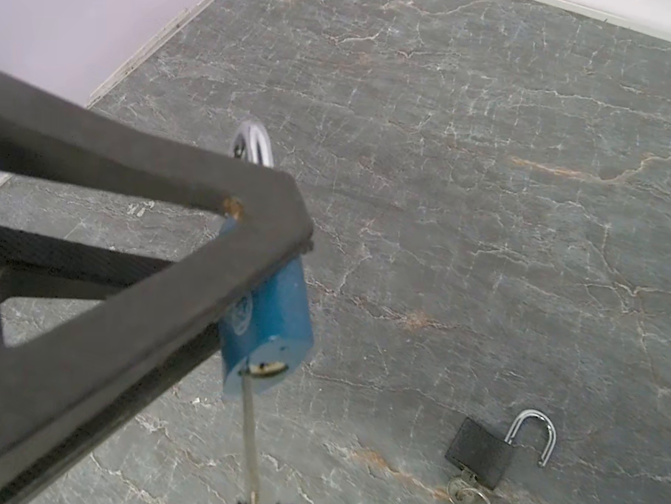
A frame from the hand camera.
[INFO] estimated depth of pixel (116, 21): 55.3 centimeters.
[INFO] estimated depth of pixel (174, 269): 8.1 centimeters.
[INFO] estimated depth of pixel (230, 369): 10.8 centimeters.
